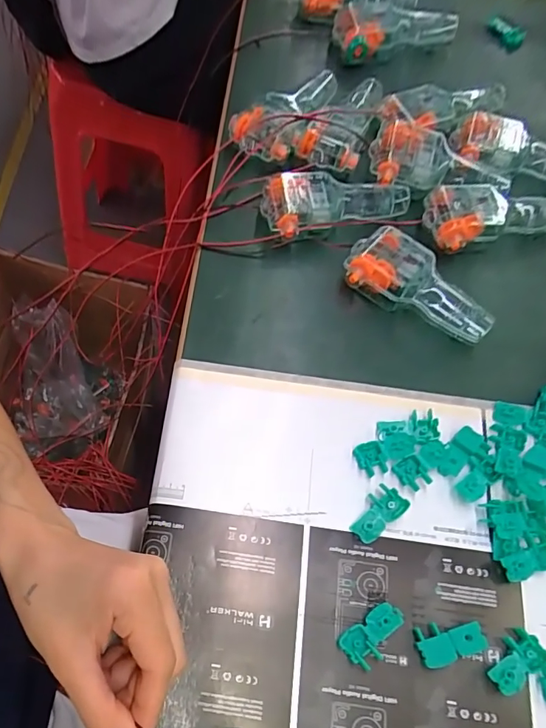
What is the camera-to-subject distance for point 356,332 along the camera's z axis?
1.371ft

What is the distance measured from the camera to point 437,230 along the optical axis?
476 mm

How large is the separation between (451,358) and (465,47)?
1.335ft

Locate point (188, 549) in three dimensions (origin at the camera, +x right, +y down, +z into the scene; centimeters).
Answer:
(-5.8, 12.9, 28.7)

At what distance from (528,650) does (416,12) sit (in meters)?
0.628

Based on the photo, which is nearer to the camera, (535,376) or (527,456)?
(527,456)

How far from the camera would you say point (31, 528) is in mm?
214

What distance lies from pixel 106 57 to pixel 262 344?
704 millimetres

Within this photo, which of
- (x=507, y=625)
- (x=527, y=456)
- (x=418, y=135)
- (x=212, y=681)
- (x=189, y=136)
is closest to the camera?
(x=212, y=681)

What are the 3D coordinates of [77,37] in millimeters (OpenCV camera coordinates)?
(-320, -478, 837)

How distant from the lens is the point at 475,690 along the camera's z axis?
0.270 metres

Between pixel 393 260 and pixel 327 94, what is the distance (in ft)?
0.720

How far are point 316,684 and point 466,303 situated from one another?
1.004 ft

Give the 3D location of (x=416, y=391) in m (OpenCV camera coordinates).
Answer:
(0.107, 0.032, 0.391)

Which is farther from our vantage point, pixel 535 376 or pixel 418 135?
pixel 418 135

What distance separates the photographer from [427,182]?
19.35 inches

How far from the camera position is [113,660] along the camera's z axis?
0.197 m

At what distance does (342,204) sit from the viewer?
0.462 m

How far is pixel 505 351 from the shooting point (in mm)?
428

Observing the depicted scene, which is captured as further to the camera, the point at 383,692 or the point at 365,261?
the point at 365,261

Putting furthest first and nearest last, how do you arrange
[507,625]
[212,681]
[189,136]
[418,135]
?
[189,136] → [418,135] → [507,625] → [212,681]

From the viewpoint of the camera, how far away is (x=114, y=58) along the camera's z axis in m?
0.853

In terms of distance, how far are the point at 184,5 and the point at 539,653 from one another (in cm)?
94.0
